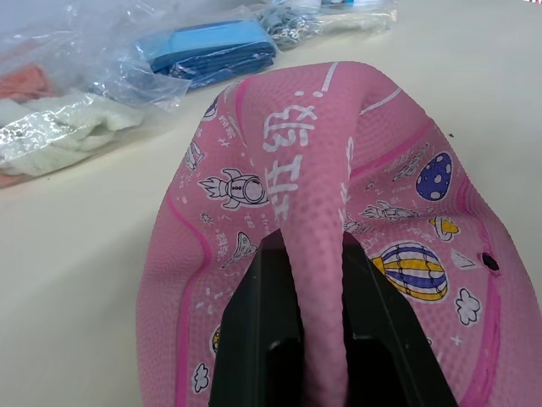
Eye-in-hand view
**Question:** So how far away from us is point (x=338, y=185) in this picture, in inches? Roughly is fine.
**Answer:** ~3 inches

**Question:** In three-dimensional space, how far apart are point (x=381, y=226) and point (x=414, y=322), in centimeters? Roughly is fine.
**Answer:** ~7 centimeters

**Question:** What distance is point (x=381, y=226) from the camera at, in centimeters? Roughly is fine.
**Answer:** ~13 centimeters

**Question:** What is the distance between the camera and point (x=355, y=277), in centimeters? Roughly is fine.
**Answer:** ~6 centimeters

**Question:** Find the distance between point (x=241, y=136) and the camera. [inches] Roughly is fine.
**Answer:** ~4 inches

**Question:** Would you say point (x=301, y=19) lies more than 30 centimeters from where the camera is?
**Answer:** yep

